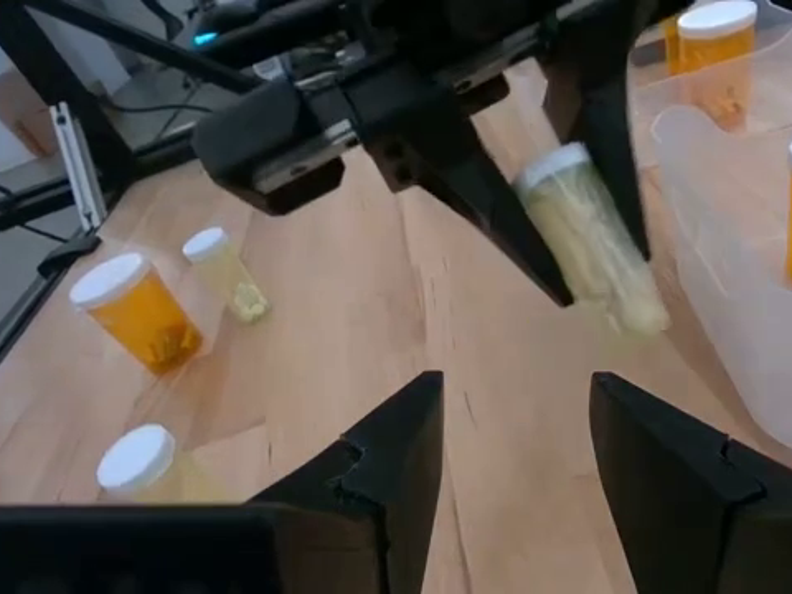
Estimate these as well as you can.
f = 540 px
Operator: Please state the horizontal and vertical adjustment that aligns the gripper's axis with the small pale bottle. Reply in plain English.
Robot: Needs 1.0 inches to the right and 0.7 inches up to point at the small pale bottle.
Operator: how far forward must the claw go to be level with the small pale bottle
Tell me briefly.
Robot: About 2.6 inches along the axis.
